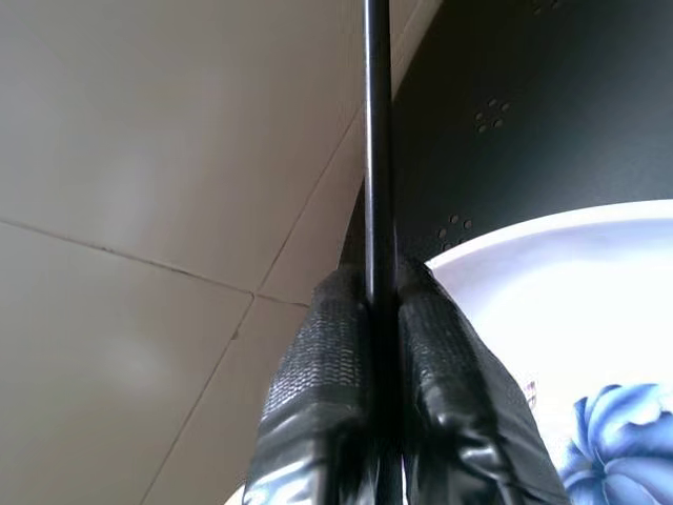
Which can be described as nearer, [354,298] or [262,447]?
[262,447]

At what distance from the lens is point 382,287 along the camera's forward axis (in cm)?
7.8

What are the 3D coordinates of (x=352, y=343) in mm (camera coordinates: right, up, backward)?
(2, -15, -64)

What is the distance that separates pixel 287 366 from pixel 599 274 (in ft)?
0.396

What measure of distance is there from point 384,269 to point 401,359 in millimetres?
17

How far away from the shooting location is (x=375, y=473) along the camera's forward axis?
0.062 metres

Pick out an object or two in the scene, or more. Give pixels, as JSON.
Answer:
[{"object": "plate", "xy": [590, 317]}]

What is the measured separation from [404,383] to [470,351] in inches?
0.46

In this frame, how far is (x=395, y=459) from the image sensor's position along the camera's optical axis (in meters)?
0.070

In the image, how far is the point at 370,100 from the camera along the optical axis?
86mm

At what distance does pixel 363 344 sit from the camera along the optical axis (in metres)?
0.065

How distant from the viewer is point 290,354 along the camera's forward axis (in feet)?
0.215

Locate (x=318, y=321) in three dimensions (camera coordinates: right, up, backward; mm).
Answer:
(-3, -12, -69)

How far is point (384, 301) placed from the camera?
0.077m

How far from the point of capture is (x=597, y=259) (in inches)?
5.34

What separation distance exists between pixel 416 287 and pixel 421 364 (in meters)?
0.019
